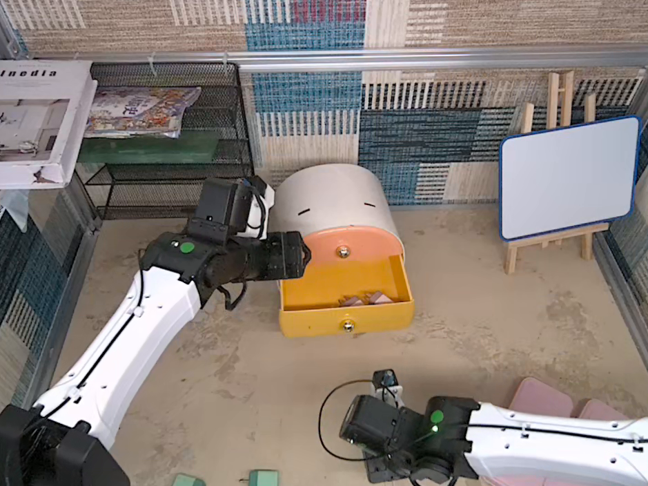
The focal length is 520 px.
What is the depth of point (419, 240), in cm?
118.5
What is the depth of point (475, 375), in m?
0.978
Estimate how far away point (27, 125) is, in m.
0.764
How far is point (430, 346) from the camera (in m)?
1.007
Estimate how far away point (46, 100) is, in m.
0.802
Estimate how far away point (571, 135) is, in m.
1.004
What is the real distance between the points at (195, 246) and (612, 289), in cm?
92.5
